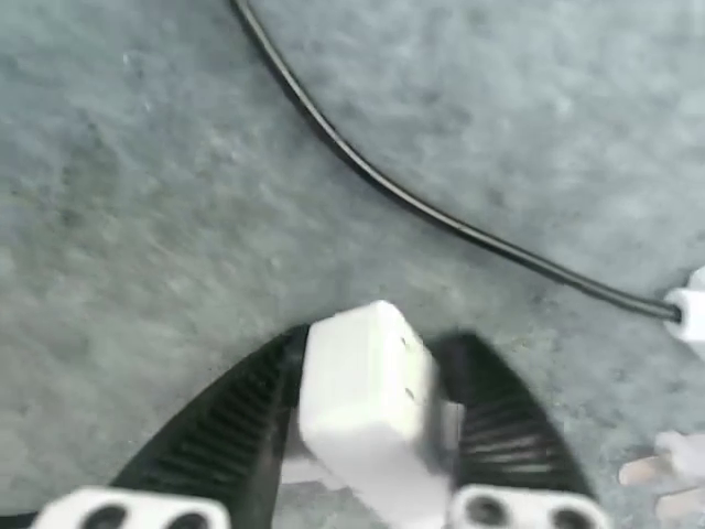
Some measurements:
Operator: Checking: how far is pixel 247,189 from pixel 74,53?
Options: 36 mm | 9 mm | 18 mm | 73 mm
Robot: 36 mm
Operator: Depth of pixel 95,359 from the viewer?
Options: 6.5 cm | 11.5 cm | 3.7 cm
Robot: 11.5 cm
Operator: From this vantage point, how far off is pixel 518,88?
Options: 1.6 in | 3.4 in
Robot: 3.4 in
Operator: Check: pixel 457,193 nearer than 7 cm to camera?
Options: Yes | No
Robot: No
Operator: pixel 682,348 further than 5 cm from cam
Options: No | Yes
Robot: Yes
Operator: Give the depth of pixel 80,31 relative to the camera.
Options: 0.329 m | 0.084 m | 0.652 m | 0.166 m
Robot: 0.084 m
